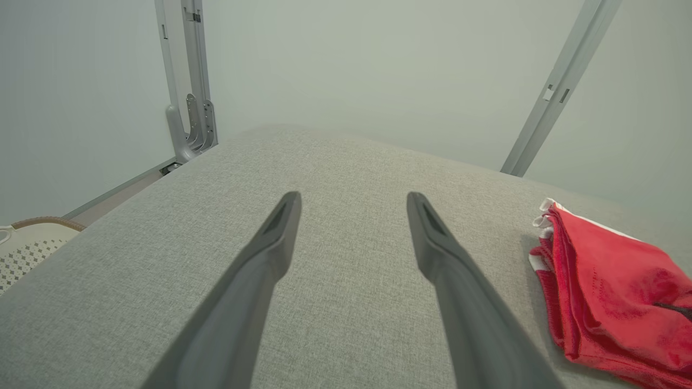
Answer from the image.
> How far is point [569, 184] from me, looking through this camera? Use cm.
about 73.6 cm
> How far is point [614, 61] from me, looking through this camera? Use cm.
about 56.2 cm
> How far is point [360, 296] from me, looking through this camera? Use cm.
about 21.1 cm
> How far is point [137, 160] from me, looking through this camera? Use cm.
about 65.5 cm
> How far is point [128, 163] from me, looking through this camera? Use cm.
about 63.3 cm
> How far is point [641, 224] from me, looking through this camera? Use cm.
about 37.0 cm
